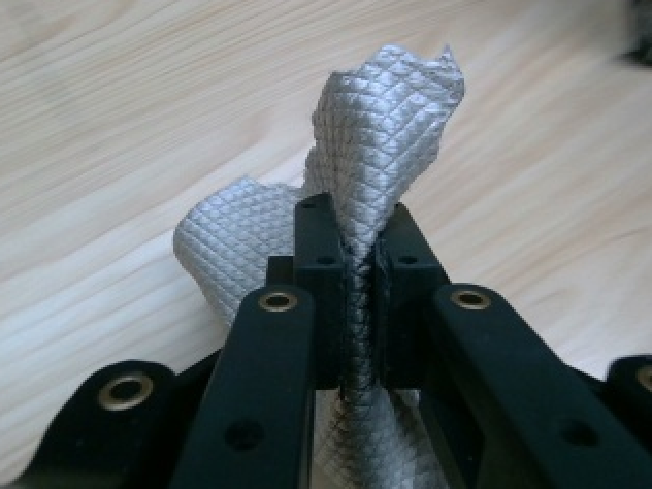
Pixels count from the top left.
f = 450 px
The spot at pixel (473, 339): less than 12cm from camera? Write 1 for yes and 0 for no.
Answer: 1
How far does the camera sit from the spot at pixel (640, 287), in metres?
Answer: 0.169m.
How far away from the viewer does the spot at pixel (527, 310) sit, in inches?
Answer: 6.4in.
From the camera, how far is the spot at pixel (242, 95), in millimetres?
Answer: 193mm.
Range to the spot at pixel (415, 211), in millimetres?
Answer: 175mm.
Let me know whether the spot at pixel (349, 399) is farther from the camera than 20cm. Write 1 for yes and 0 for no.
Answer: 0
